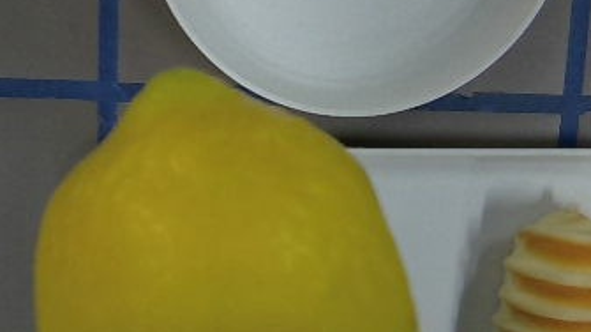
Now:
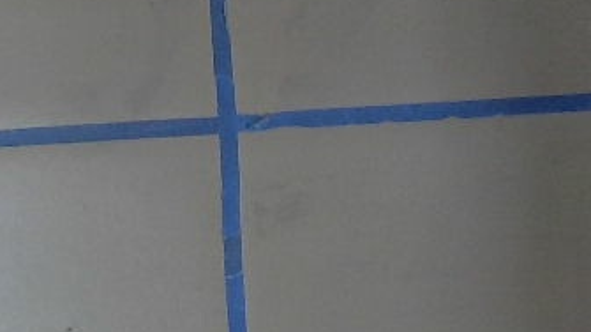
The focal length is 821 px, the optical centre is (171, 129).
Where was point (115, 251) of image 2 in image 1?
out of view
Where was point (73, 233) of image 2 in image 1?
out of view
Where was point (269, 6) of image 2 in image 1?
out of view
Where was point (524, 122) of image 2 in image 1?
out of view
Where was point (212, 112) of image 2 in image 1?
out of view
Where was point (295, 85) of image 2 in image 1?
out of view
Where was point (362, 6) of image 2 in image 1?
out of view
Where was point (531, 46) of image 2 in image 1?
out of view
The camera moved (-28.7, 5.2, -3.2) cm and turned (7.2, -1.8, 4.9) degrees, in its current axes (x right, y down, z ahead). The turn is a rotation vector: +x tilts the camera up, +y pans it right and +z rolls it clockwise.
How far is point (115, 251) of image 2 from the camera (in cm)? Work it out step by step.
Match in image 1: out of view, so can't triangulate
Depth by eye ~ 45.6 cm
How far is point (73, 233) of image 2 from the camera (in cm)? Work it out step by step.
Match in image 1: out of view, so can't triangulate
Depth by eye ~ 45.6 cm
